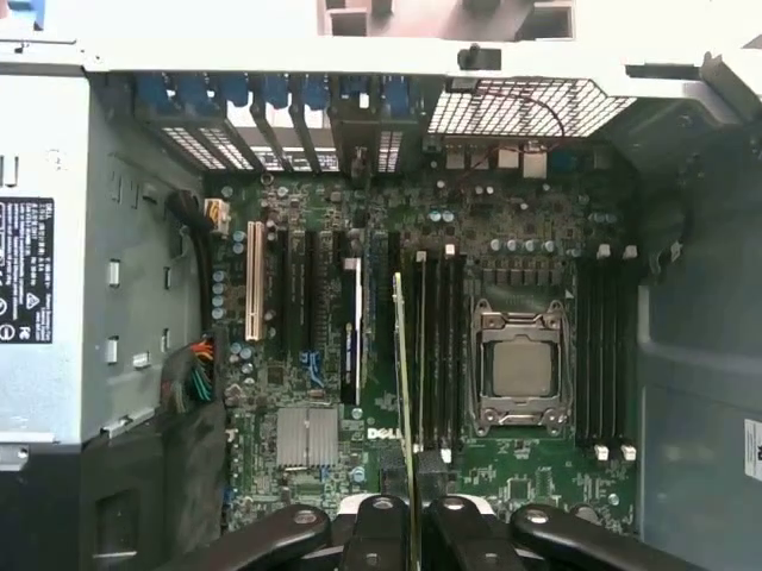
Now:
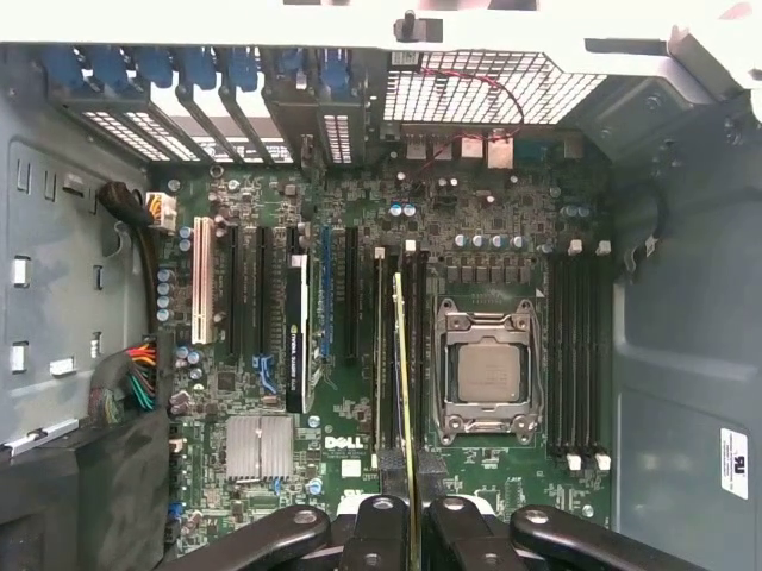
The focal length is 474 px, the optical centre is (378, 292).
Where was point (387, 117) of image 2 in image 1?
[431, 130]
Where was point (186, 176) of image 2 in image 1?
[238, 183]
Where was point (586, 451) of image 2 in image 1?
[612, 442]
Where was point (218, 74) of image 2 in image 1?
[289, 94]
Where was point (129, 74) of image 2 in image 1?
[208, 94]
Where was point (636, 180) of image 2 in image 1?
[662, 189]
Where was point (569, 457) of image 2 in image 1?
[597, 448]
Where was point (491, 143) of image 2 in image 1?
[526, 154]
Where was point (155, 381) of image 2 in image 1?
[212, 374]
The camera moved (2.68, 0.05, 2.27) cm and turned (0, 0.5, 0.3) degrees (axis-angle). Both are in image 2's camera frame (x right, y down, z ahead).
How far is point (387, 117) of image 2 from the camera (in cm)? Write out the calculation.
In image 1: (431, 130)
Lens distortion: small
With the camera's turn undone = (431, 130) rotated by (0, -0.5, -0.3) degrees = (426, 130)
Parallax in x = 426 - 387 = 39 px
Pixels from centre = 426 - 378 = 48 px
Depth = (focal length * move right - pixels from centre * move ahead) / parallax = (474 * 2.68 - 48 * 2.27) / 39 = (1270.32 - 108.96) / 39 = 1161.36 / 39 = 29.8 cm
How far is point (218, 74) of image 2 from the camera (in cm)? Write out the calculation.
In image 1: (289, 94)
Lens distortion: small
With the camera's turn undone = (289, 94) rotated by (0, -0.5, -0.3) degrees = (284, 94)
Parallax in x = 284 - 218 = 66 px
Pixels from centre = 284 - 378 = -94 px
Depth = (focal length * move right - pixels from centre * move ahead) / parallax = (474 * 2.68 - (-94) * 2.27) / 66 = (1270.32 - (-213.38)) / 66 = 1483.7 / 66 = 22.5 cm
